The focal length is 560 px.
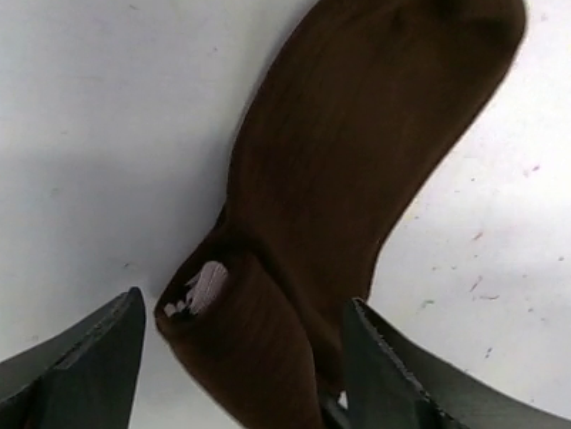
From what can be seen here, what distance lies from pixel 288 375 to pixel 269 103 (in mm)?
88

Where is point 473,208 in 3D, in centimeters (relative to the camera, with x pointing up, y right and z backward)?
(0.2, 8.3, -25.1)

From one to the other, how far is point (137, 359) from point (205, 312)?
0.035m

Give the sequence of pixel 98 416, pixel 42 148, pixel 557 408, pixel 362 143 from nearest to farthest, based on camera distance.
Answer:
pixel 98 416 < pixel 42 148 < pixel 362 143 < pixel 557 408

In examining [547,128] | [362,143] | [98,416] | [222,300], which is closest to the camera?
[98,416]

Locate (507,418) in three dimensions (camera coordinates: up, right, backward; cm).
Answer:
(-2.7, 2.9, -7.2)

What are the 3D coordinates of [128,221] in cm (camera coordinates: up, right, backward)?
(-0.2, -4.9, -17.3)

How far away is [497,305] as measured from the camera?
0.288 meters

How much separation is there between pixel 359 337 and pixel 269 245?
7.1cm

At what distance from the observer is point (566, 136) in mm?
264

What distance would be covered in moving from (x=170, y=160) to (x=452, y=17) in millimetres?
111

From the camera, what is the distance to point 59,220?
16.2cm

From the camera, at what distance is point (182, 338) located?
17.4cm

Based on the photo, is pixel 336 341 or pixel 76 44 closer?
pixel 76 44

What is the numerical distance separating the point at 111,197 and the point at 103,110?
2.6 cm

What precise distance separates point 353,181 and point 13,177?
0.115 m

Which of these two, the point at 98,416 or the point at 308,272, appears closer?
the point at 98,416

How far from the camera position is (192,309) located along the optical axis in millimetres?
176

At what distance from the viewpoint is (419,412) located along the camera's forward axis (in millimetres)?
77

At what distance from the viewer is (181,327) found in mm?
173

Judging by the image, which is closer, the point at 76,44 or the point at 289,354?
the point at 76,44

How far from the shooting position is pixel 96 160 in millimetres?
161

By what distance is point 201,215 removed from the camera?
0.608ft
